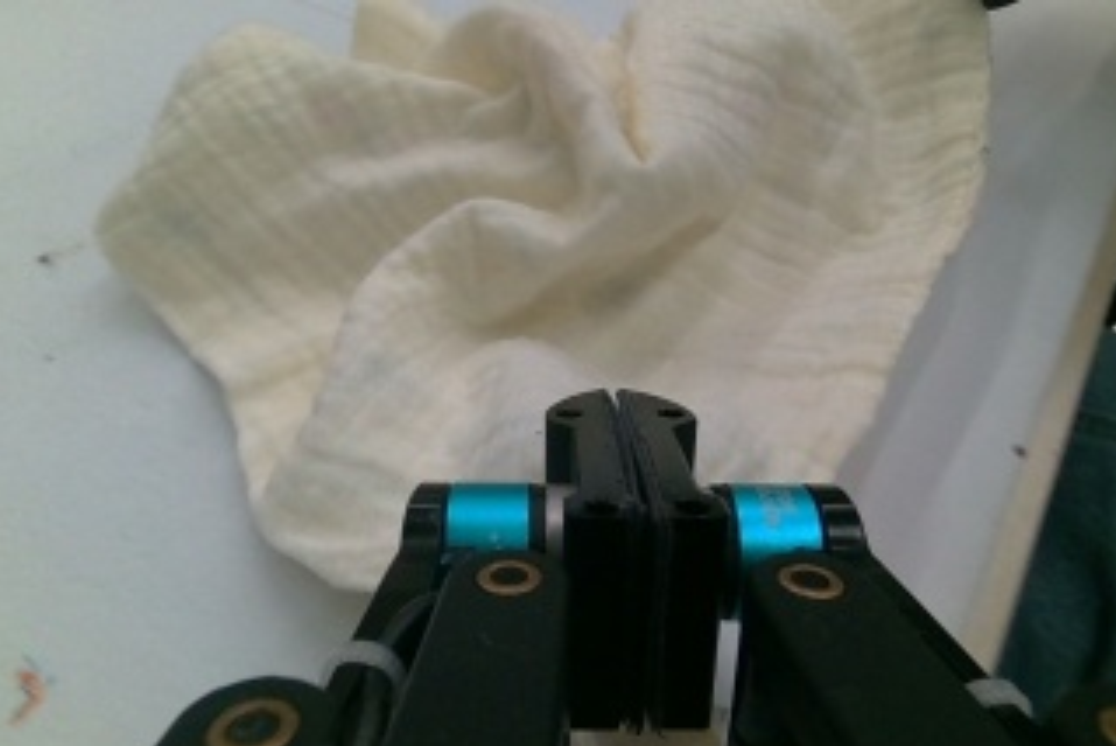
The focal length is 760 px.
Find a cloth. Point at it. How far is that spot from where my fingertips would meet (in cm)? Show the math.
Where the fingertips would meet: at (608, 463), depth ~ 11.2 cm
Cloth: at (585, 225), depth ~ 17.8 cm
Ahead = object depth - fingertip depth = 17.8 - 11.2 = 6.6 cm
Right of the fingertips ~ 0.1 cm
Down from the fingertips ~ -5.2 cm
Total distance = sqrt(ahead**2 + right**2 + down**2) = sqrt(6.6**2 + 0.1**2 + (-5.2)**2) = 8.4 cm
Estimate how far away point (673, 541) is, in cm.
7.7
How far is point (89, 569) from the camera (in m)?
0.161
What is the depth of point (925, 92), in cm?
20.4
